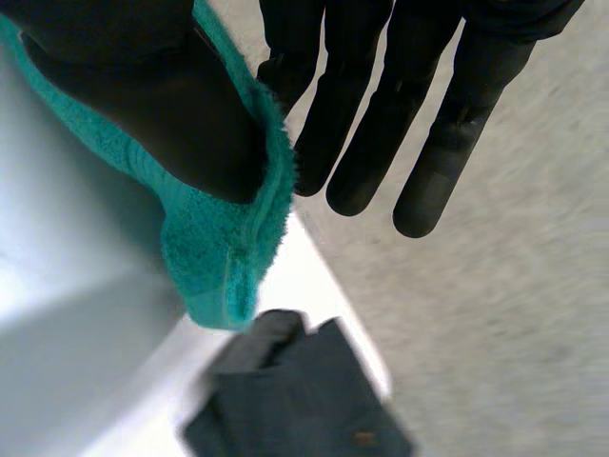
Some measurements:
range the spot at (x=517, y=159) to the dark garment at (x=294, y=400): 49 cm
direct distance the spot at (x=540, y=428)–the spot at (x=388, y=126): 71 cm
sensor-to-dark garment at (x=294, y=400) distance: 29 cm
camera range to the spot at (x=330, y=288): 67 cm
